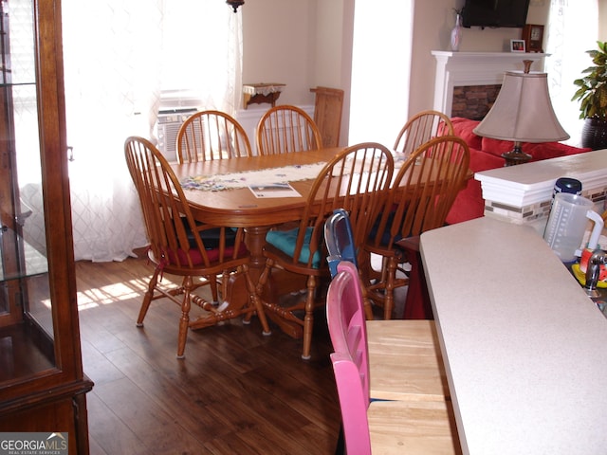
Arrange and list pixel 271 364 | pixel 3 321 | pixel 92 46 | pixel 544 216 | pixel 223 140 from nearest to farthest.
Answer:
pixel 3 321 → pixel 544 216 → pixel 271 364 → pixel 92 46 → pixel 223 140

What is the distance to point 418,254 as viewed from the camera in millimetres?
2529

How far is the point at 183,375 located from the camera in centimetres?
269

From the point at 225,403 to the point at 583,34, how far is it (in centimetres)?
653

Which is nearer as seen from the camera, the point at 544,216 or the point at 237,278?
the point at 544,216

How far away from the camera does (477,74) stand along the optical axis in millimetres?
5934

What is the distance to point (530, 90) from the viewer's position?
2.52 meters

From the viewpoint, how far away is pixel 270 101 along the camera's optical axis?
4711mm

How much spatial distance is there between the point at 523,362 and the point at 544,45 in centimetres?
612

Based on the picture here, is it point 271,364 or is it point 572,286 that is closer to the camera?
point 572,286

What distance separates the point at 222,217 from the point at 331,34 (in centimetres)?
272

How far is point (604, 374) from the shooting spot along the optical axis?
1137 mm

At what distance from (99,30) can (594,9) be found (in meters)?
5.87

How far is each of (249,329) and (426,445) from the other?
6.06 ft

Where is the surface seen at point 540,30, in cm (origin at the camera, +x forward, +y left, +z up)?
(644, -235, 195)

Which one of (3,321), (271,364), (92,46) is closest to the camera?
(3,321)

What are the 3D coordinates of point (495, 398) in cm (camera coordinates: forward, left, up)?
(105, -31, -28)

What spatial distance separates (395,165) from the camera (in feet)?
11.3

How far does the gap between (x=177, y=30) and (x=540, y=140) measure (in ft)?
8.48

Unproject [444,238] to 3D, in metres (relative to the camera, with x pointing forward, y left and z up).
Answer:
(1.89, -0.41, -0.03)

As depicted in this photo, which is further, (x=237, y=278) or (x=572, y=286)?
(x=237, y=278)

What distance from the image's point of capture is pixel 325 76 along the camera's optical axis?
4957mm

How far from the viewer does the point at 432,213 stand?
3021 mm
